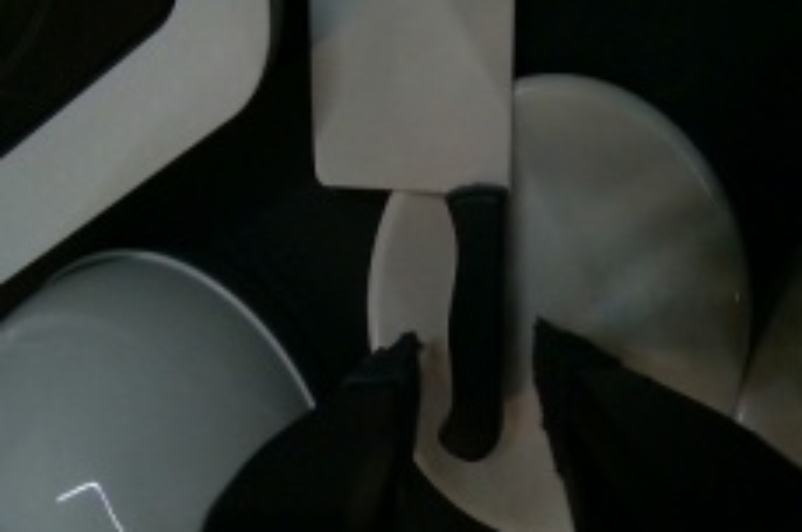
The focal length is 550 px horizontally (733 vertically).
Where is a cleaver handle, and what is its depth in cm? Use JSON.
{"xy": [481, 281], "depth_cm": 14.8}
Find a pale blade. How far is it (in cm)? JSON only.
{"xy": [408, 19], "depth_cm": 14.4}
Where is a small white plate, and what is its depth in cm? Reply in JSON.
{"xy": [649, 229], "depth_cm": 14.3}
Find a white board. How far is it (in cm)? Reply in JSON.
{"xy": [225, 26], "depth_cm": 12.2}
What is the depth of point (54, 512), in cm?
12.5
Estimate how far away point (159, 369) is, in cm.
13.8
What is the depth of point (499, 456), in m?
0.163
